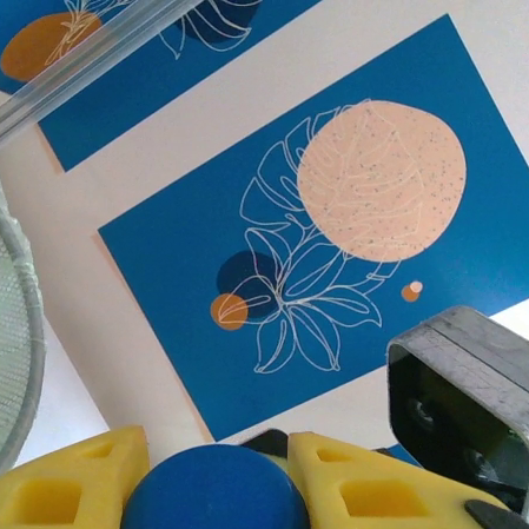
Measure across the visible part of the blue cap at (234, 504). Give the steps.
Real span ≈ 2.5 cm
Opposite edges: (127, 504), (304, 504)
Span in the image = 304 − 127 = 177 px
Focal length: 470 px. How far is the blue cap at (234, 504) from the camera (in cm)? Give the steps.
Depth = focal length × real span / span in the image = 470 × 2.5 / 177 = 6.6 cm
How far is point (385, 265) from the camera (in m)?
0.702
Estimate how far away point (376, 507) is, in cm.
6.7
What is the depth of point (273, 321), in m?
0.747
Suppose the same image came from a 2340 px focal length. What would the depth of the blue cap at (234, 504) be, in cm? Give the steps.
Depth = focal length × real span / span in the image = 2340 × 2.5 / 177 = 33.1 cm
